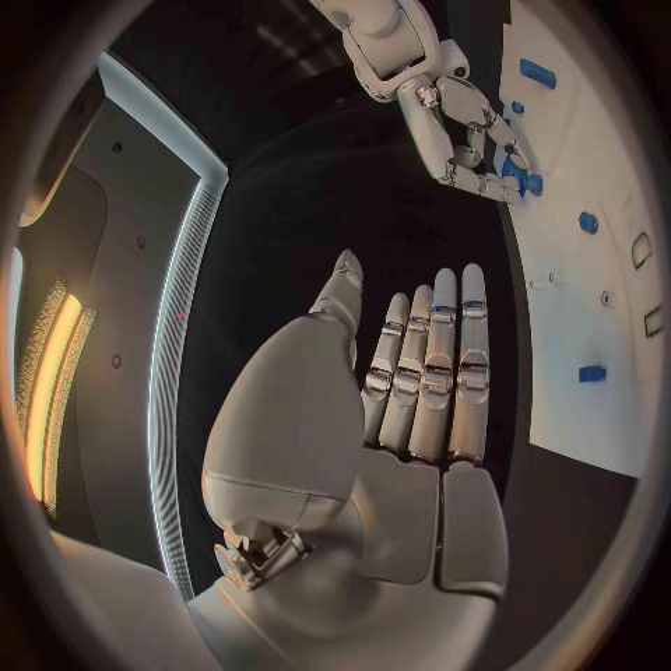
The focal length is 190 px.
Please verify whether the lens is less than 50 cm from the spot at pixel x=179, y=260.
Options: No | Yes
No
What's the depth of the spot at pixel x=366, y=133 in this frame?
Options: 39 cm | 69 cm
69 cm
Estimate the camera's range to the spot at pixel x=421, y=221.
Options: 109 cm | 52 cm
52 cm
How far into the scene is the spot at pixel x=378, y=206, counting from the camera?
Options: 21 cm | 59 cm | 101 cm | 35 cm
59 cm
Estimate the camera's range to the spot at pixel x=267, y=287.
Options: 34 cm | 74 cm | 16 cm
74 cm
